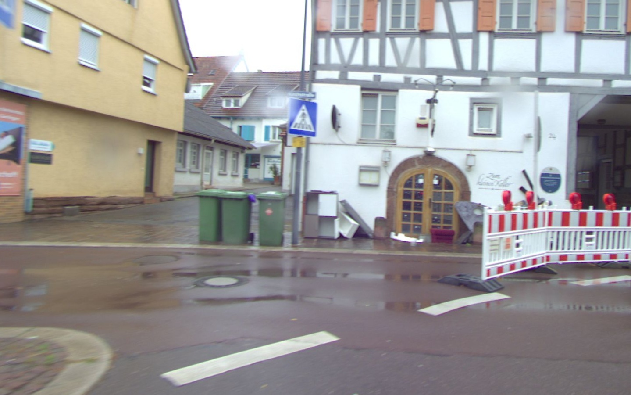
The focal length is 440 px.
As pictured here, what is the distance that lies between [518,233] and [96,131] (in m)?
13.4

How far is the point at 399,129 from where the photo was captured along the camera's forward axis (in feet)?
36.0

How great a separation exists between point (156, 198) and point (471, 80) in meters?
12.9

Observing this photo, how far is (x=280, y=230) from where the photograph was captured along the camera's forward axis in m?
11.2

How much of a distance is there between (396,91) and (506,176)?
3.42 metres

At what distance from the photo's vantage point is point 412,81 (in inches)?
430

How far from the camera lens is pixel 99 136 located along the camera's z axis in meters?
14.8

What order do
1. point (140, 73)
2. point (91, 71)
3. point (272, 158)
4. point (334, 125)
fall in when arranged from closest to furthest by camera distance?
point (334, 125) → point (91, 71) → point (140, 73) → point (272, 158)

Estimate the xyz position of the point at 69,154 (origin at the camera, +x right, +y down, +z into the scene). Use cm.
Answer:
(-757, -130, 1368)

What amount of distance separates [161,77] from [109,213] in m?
5.69

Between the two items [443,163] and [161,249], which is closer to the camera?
[161,249]

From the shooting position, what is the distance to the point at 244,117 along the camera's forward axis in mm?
39935

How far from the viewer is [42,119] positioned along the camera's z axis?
497 inches

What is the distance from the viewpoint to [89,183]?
14543 millimetres

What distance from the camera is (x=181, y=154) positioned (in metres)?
22.6

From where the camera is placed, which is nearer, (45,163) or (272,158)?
(45,163)

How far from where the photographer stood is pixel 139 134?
16.7m

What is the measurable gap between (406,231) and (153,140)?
11.7 metres

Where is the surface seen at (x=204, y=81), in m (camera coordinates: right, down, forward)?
(-11.46, -11.56, 45.06)

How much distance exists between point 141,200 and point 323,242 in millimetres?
9487

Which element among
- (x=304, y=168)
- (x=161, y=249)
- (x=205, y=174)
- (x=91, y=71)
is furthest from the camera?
(x=205, y=174)

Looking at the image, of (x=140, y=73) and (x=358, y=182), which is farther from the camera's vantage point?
(x=140, y=73)

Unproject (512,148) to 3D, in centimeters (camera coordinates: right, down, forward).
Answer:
(486, -116, 1052)
